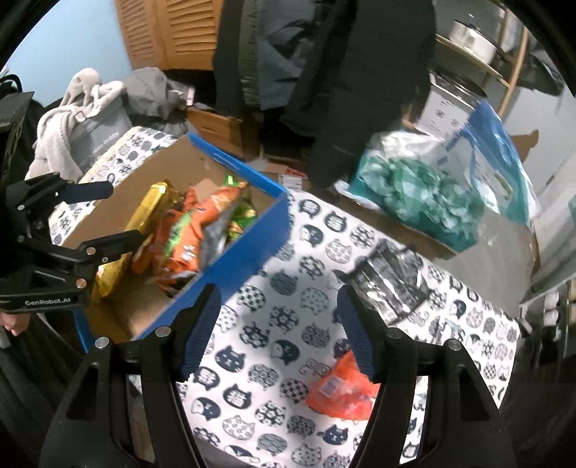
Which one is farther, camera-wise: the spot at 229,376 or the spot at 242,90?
Ranking the spot at 229,376 and the spot at 242,90 by depth, the farther comes out as the spot at 242,90.
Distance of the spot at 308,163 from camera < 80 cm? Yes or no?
Yes
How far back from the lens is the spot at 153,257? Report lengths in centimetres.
Looking through the camera, the spot at 153,257 is about 24.8 cm away.
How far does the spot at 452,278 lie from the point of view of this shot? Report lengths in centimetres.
Along the camera's viewing axis, the spot at 452,278 is 30.0 cm out.
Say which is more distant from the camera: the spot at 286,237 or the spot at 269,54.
Of the spot at 286,237 and the spot at 269,54, the more remote from the camera is the spot at 269,54.
